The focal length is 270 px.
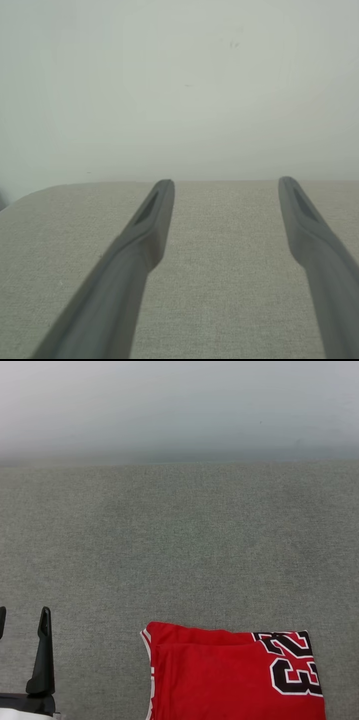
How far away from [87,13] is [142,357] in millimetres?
633

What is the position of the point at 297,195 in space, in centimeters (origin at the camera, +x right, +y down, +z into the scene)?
(4.1, 0.6, 8.7)

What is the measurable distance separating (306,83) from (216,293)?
0.52 m

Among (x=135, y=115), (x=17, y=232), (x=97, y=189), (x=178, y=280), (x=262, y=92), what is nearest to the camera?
(x=178, y=280)

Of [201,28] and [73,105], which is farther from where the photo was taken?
[73,105]

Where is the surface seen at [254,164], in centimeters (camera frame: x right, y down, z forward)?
(19.7, -4.1, 67.4)

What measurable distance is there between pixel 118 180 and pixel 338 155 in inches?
23.42

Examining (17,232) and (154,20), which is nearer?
(17,232)

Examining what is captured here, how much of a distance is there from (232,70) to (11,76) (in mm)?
513

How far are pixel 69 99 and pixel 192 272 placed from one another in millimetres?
556

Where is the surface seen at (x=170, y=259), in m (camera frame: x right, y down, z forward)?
(-0.009, 0.092, 0.321)

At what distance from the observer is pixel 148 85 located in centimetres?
63.4

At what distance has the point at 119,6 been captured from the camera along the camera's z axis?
1.865 ft

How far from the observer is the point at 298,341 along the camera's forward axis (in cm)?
21.4

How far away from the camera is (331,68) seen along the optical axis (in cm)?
53.6

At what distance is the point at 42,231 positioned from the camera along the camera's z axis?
1.346 ft

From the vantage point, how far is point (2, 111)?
2.404 feet

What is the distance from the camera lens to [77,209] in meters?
0.46

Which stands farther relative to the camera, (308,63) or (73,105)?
(73,105)

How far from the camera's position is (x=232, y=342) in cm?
22.5

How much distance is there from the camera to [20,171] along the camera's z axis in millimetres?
816

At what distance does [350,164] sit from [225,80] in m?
0.40

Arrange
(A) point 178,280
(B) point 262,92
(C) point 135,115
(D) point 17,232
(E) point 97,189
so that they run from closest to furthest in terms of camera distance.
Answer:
(A) point 178,280 < (D) point 17,232 < (E) point 97,189 < (B) point 262,92 < (C) point 135,115
